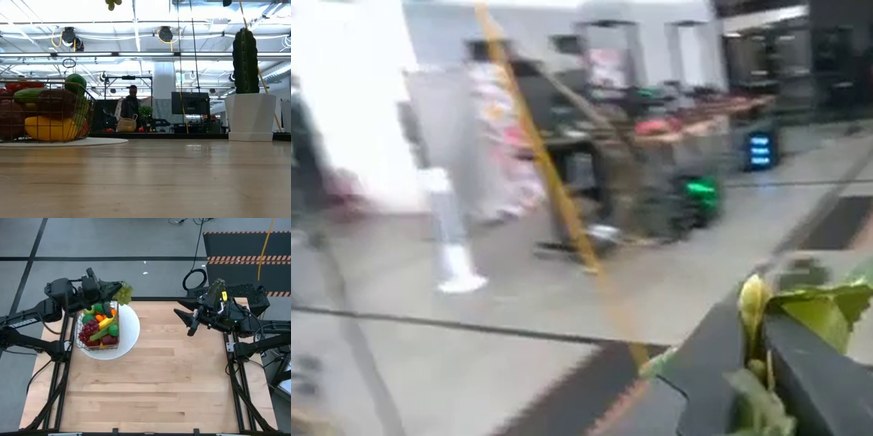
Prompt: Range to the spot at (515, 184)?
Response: 5.92 m

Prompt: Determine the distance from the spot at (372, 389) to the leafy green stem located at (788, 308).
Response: 3.50 m

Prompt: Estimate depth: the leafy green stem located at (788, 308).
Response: 0.09 m

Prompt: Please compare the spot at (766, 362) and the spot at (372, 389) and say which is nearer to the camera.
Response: The spot at (766, 362)

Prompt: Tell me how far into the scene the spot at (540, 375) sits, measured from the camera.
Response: 3.15 m

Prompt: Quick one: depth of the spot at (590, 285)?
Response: 4.38 m

